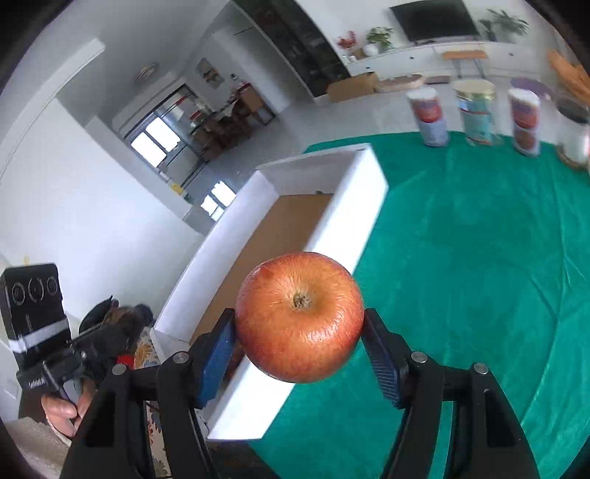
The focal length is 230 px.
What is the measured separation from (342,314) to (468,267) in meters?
0.231

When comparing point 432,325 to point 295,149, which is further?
point 295,149

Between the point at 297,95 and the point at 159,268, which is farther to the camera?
the point at 297,95

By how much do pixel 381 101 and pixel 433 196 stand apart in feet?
7.038

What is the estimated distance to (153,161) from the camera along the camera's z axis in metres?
3.933

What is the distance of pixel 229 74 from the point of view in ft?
10.425

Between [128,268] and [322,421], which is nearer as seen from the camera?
[322,421]

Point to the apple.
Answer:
(299, 318)

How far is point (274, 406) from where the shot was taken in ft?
0.817

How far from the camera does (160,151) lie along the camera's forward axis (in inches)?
155.27

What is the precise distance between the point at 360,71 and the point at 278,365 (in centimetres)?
301.5

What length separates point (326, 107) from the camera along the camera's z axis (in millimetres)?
2460

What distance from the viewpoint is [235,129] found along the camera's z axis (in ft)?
12.105

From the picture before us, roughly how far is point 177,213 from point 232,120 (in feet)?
6.642

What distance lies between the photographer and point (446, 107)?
1206 millimetres

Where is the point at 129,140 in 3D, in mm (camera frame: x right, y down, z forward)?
(-3567, -2400, 3368)

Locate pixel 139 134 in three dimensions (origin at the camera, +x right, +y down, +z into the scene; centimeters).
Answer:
(-339.6, -254.7, 348.3)

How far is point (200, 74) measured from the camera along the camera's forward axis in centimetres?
335.6
